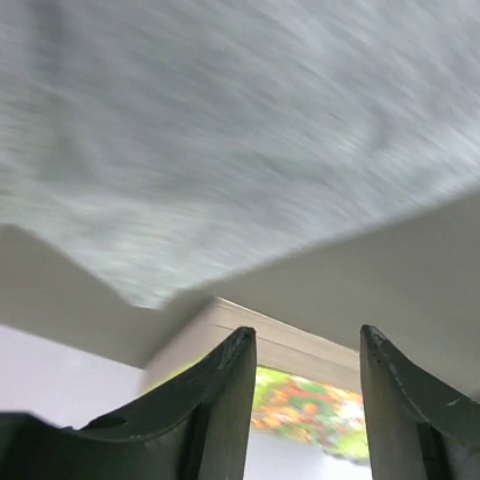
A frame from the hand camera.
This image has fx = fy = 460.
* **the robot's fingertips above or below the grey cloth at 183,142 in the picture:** Below
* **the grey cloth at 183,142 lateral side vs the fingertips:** Left
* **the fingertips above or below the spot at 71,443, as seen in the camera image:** Above
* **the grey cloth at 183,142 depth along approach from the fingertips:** 61 millimetres
